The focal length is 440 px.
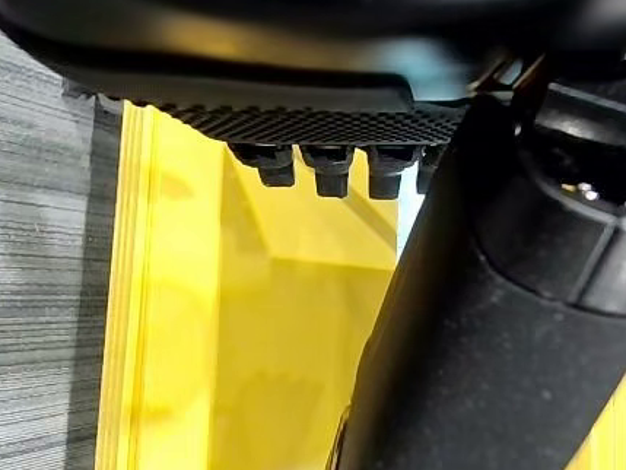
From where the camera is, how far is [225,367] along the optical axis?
1.551 feet

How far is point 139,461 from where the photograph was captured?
1.376ft

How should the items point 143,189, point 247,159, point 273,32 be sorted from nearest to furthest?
point 273,32 < point 247,159 < point 143,189

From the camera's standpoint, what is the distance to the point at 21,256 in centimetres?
49.3

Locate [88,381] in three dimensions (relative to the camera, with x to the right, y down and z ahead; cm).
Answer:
(-24.3, 16.0, 53.0)

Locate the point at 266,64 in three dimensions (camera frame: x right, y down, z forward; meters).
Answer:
(-0.006, -0.022, 0.057)

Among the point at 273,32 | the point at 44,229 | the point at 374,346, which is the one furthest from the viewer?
the point at 44,229

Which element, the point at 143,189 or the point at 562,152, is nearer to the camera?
the point at 562,152

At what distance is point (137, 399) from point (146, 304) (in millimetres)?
83

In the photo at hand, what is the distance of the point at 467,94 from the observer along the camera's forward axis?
0.199 feet

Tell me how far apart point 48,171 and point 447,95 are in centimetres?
53.9

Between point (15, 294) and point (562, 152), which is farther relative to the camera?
point (15, 294)

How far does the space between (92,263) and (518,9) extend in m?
0.557

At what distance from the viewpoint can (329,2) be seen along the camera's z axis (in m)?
0.047

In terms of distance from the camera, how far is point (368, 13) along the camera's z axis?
1.88 inches

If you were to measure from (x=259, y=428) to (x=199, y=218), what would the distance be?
0.233 m

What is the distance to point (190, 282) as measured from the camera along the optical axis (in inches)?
17.72

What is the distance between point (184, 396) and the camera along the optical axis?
44.6cm

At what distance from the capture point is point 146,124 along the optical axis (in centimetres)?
42.8

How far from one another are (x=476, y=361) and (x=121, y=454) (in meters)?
0.437

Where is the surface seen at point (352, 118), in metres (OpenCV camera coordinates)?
(0.007, -0.021, 0.080)

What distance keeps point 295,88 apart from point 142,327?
0.404 metres

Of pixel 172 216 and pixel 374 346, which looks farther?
pixel 172 216
